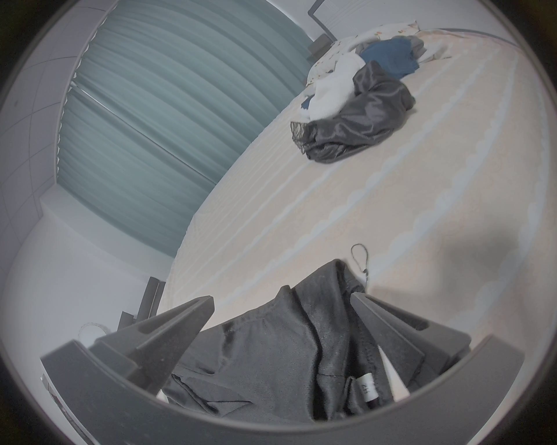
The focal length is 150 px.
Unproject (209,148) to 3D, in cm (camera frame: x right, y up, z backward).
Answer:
(-65.8, 71.4, -128.6)

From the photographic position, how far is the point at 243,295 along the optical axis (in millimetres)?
218

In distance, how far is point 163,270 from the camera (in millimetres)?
1898

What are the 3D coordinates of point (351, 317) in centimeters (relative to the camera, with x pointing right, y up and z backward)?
(5.6, -7.3, -9.7)

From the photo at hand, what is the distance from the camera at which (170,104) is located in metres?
0.944

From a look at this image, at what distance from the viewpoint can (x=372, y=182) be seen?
0.504 ft

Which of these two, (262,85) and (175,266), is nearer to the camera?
(175,266)

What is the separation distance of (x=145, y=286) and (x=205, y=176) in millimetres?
1766

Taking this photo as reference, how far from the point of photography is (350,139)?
7.40 inches

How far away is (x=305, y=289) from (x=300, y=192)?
0.535ft

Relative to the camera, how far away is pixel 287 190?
286 mm

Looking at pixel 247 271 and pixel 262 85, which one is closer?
pixel 247 271

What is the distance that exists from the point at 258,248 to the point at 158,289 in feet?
7.770

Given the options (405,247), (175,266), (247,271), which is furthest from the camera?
(175,266)

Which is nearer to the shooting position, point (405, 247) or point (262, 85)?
point (405, 247)

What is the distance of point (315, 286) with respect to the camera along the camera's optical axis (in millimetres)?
130

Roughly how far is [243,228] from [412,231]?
310 millimetres

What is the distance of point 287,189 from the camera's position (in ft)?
0.941

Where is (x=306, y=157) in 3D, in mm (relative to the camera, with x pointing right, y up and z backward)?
(60, 138, -299)

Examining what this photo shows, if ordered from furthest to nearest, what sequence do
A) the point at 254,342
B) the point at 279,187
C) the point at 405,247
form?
the point at 279,187
the point at 254,342
the point at 405,247

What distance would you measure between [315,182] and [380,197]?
0.113m

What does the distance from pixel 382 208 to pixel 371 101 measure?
0.514 feet

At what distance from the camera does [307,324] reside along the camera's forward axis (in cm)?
11.7
